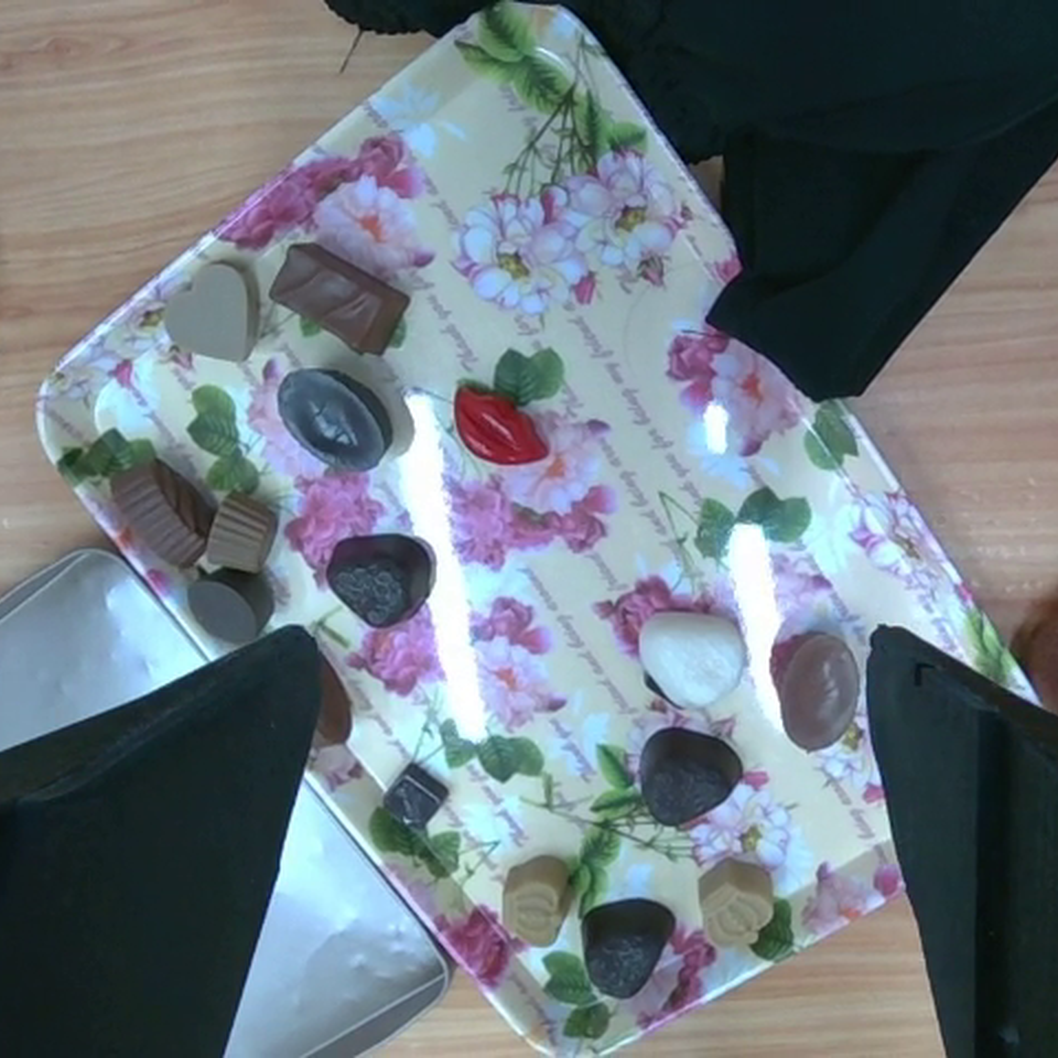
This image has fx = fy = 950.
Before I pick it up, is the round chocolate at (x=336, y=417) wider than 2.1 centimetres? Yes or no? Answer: Yes.
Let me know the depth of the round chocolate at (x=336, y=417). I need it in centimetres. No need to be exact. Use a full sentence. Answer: Along the camera's viewing axis, the round chocolate at (x=336, y=417) is 29 centimetres out.
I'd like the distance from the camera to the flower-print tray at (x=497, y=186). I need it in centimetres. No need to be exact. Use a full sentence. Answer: The distance from the camera to the flower-print tray at (x=497, y=186) is 28 centimetres.
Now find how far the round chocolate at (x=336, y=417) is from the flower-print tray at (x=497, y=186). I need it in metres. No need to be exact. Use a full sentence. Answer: The distance separating the flower-print tray at (x=497, y=186) and the round chocolate at (x=336, y=417) is roughly 0.08 metres.
